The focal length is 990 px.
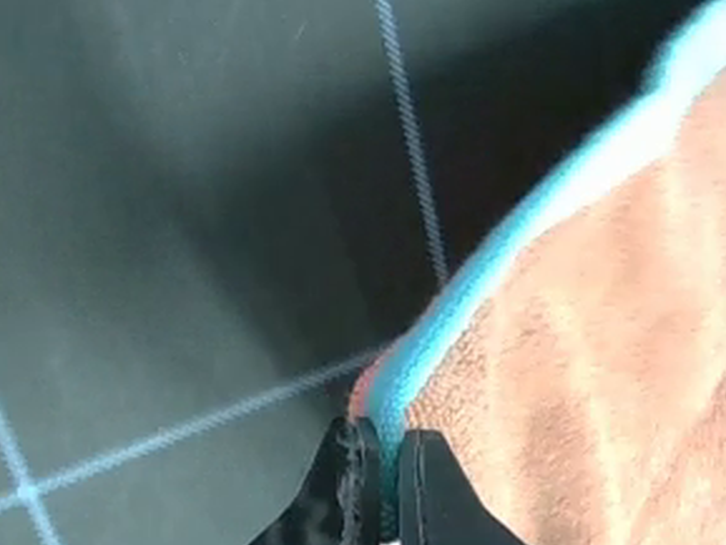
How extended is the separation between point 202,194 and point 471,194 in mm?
64

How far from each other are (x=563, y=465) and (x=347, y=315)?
2.55 inches

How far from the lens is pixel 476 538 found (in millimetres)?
94

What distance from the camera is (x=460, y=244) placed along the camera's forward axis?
23.7 centimetres

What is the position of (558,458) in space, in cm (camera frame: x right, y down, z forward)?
(4.8, 4.5, 23.7)

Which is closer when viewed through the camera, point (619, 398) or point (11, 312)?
point (11, 312)

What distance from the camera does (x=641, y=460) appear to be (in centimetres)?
25.2

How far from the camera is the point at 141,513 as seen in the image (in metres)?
0.226

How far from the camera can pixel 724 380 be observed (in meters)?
0.261

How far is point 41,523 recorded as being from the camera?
0.714 feet

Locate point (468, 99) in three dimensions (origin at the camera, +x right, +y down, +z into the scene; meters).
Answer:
(0.024, -0.039, 0.227)

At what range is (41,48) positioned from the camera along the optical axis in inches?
7.57

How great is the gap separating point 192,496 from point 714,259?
0.144m

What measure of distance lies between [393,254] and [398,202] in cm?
1.3

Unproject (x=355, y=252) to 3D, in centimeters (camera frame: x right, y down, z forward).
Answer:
(-0.2, -0.4, 22.7)

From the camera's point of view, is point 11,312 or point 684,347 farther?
point 684,347

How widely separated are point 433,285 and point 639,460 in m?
0.073

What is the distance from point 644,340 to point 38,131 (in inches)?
5.88

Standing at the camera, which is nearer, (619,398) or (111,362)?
(111,362)

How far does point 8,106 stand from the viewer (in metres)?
0.193

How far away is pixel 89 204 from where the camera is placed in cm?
20.3
